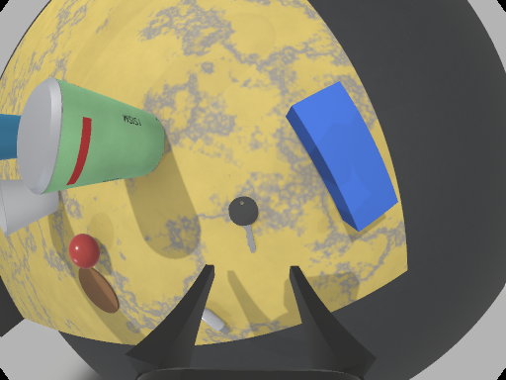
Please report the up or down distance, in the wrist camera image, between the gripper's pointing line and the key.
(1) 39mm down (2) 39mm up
2
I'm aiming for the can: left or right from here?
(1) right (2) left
2
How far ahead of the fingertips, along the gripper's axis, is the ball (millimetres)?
6mm
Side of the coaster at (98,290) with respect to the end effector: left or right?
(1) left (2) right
1
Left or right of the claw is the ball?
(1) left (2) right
1
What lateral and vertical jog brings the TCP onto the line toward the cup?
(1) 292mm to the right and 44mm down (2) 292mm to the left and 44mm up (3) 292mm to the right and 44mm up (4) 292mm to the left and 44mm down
2
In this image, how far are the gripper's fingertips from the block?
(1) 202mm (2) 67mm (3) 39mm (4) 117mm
4
